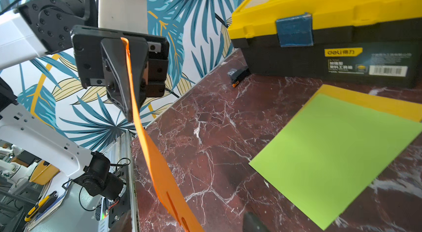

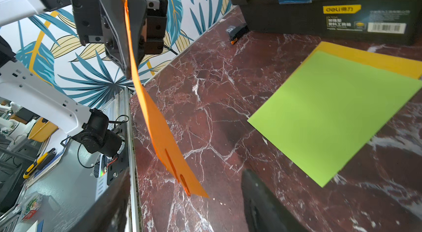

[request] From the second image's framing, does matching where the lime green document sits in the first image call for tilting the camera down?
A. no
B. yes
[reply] A. no
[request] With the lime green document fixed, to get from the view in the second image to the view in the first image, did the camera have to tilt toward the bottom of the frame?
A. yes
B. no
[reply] B. no
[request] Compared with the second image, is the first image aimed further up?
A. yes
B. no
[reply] A. yes
